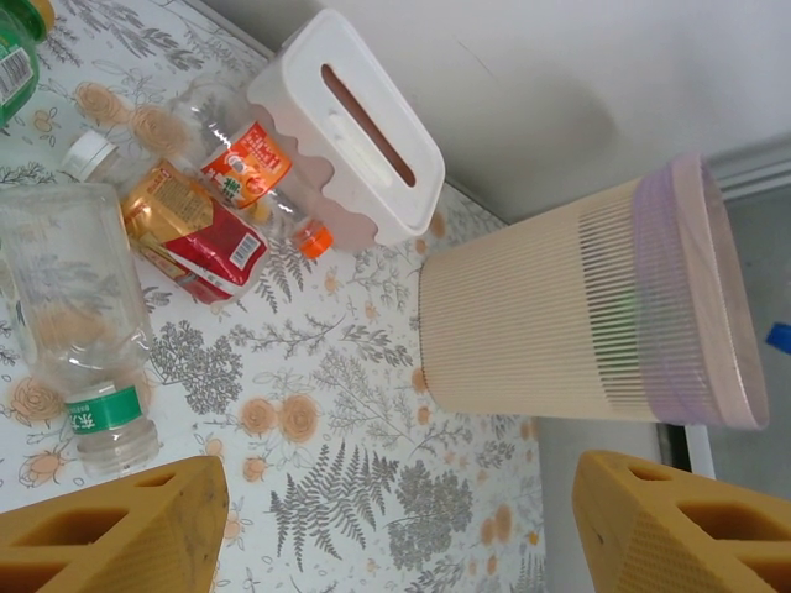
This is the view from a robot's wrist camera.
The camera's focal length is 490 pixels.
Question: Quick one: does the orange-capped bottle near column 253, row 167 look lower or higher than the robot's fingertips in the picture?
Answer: Higher

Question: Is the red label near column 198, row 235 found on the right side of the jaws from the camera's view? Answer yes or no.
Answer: No

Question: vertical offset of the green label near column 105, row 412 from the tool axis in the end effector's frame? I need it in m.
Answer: Down: 0.099 meters

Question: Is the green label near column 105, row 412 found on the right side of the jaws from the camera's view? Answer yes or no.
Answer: No

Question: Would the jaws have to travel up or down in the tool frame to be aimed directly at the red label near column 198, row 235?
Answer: Down

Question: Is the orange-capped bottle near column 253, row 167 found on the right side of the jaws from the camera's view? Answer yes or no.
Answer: No

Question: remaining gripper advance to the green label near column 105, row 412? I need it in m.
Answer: 0.141 meters

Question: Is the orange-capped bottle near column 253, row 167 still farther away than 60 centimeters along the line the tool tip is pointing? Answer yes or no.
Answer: No

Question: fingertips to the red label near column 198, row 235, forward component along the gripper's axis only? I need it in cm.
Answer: 22.6 centimeters

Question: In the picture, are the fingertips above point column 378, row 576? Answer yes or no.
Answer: Yes

